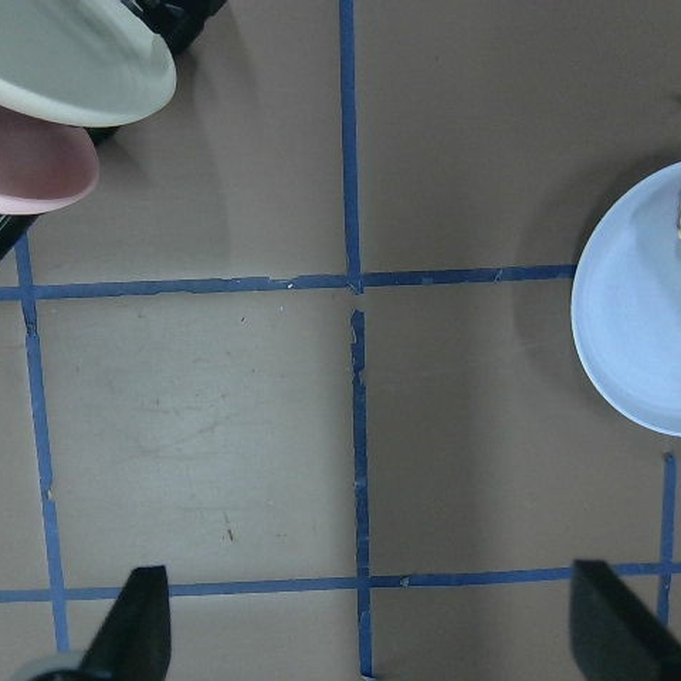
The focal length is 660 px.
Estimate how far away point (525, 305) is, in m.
0.49
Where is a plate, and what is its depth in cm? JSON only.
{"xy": [660, 351], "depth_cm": 49.1}
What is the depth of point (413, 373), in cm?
49.7
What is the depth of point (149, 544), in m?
0.52
